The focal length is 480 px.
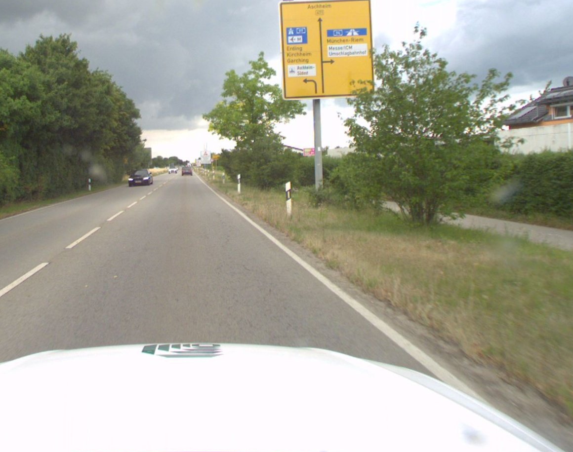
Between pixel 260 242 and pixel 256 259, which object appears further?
pixel 260 242

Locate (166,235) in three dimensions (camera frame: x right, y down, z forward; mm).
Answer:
(-2688, 224, 10347)

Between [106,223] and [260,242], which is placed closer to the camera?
[260,242]

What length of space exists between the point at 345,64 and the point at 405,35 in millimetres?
9689

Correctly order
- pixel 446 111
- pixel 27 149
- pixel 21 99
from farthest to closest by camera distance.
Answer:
pixel 27 149 > pixel 21 99 > pixel 446 111

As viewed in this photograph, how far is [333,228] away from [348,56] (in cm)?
974

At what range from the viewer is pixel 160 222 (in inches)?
498

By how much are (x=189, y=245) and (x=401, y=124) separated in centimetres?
485

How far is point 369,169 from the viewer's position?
10.00 meters

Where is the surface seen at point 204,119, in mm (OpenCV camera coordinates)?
(-5064, -6316, 28253)

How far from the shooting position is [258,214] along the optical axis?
1430 centimetres

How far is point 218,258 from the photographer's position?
793 cm

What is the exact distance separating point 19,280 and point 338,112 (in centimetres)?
796

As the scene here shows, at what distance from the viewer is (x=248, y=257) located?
8053mm

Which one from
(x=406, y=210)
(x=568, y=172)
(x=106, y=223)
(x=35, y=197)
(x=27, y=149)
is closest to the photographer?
(x=406, y=210)

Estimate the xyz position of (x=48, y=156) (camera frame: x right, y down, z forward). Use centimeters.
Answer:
(-1310, -367, 2409)

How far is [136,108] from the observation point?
1907 inches

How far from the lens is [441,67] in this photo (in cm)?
990

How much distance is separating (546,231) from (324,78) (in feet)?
28.3

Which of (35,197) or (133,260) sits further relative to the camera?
(35,197)

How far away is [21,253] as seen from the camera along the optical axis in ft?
27.1

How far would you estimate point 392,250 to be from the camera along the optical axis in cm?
803

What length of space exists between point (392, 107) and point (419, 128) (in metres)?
1.34
